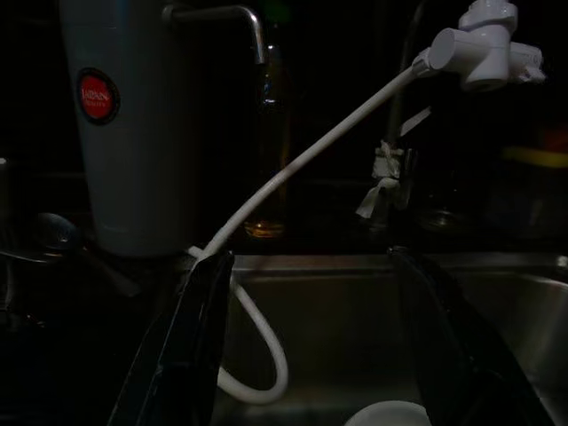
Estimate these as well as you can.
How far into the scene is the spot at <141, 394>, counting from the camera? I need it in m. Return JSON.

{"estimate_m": 0.059}

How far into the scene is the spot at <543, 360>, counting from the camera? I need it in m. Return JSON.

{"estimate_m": 0.460}

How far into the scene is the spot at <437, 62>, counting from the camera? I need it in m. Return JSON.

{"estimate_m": 0.262}

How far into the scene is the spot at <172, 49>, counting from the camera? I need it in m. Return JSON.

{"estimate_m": 0.310}

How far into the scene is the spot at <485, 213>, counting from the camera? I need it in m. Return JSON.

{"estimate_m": 0.534}

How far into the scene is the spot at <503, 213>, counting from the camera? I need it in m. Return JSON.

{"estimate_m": 0.512}

